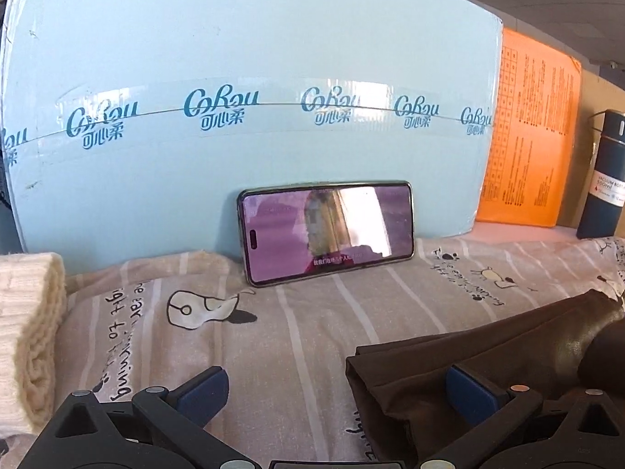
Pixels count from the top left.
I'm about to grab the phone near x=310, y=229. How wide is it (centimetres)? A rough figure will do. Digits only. 7
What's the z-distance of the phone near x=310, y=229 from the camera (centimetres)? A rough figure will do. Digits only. 27
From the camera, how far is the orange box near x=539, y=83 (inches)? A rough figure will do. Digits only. 14
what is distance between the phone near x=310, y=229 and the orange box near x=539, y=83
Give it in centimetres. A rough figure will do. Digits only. 40
